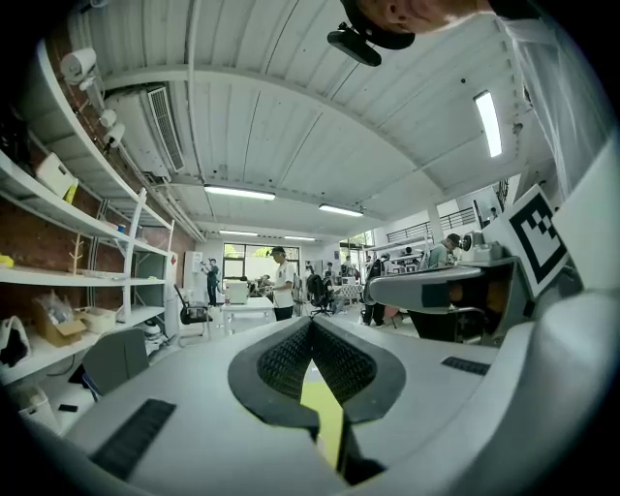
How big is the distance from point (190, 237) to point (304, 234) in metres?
4.43

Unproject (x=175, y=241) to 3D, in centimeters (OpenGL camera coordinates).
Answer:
(-400.8, 11.9, -343.0)

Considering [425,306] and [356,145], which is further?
[356,145]

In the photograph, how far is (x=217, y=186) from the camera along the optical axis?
2194 millimetres

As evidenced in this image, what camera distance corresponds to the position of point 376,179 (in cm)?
286.6

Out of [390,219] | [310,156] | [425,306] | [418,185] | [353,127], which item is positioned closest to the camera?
[425,306]

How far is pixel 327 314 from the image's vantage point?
4241 mm

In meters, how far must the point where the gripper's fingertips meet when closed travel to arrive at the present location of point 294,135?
2.39

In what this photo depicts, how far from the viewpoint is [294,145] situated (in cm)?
201.1

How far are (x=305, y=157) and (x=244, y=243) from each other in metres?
4.18

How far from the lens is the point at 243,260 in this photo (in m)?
5.29

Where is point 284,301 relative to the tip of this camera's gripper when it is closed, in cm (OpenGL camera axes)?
(-39.7, -76.6, -192.4)

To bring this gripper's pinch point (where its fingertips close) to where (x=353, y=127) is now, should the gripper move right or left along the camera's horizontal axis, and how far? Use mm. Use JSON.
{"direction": "right", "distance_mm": 510}

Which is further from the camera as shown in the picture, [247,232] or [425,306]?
[247,232]

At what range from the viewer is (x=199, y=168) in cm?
215.0

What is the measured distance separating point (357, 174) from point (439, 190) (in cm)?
211.2

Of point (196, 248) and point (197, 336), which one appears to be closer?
point (197, 336)

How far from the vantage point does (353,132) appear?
5.755 ft

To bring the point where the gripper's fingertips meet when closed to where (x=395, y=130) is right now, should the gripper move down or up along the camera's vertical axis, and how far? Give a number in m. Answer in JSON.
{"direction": "up", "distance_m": 1.742}

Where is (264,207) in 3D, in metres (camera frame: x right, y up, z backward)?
(-1.315, 1.086, -4.004)

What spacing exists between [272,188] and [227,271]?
3.82 meters

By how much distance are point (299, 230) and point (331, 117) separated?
4147mm

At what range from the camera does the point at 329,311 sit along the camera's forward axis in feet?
14.70

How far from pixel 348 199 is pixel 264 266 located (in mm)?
3884

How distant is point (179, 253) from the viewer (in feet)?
12.32

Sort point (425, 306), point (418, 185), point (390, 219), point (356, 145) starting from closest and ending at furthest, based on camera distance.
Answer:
1. point (425, 306)
2. point (356, 145)
3. point (418, 185)
4. point (390, 219)

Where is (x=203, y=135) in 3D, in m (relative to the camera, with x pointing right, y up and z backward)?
(-1.544, 1.599, -1.524)
